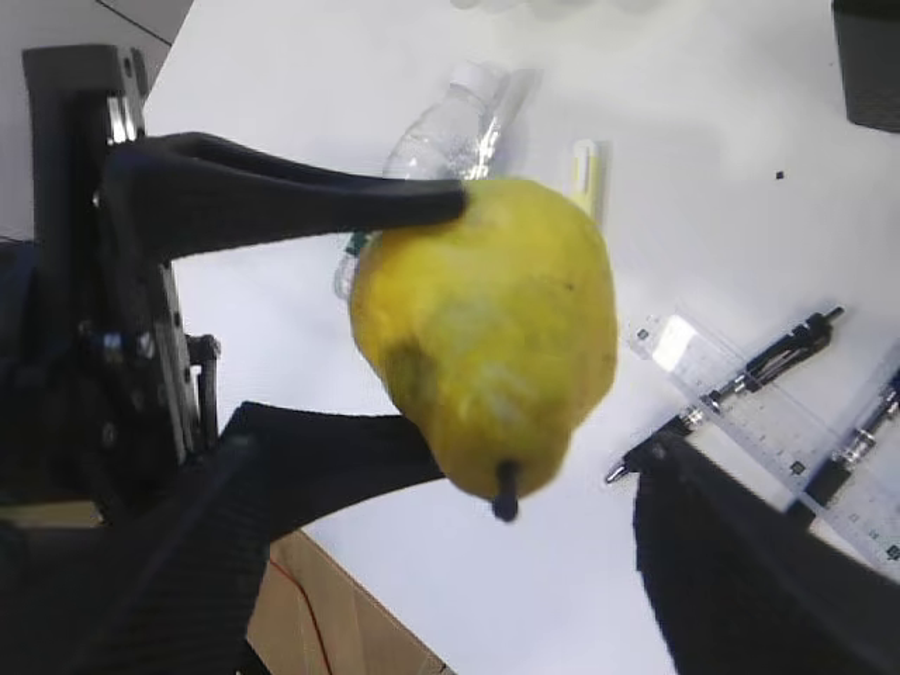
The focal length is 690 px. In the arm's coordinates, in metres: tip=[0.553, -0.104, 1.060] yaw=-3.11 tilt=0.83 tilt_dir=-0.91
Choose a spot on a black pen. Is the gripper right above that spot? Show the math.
Black pen: at (807, 338)
Spot straight below the gripper: (493, 455)
Offset right in the image ≈ 0.039 m
Offset up in the image ≈ 0.056 m
Image right, in the arm's axes = (cos(yaw), sin(yaw)) = (cos(-3.11), sin(-3.11)) = (-1.000, -0.032)
Image up, in the arm's axes = (-sin(yaw), cos(yaw)) = (0.032, -1.000)
Move = offset right × image right + offset up × image up = 0.039 × (-1.000, -0.032) + 0.056 × (0.032, -1.000) = (-0.037, -0.057) m
Target = tip + move = (0.553, -0.104) + (-0.037, -0.057) = (0.516, -0.161) m
Distance to move = √((-0.037)² + (-0.057)²) = 0.068 m
Lined up (within 0.02 m)? 0.068 ≥ 0.02, so no
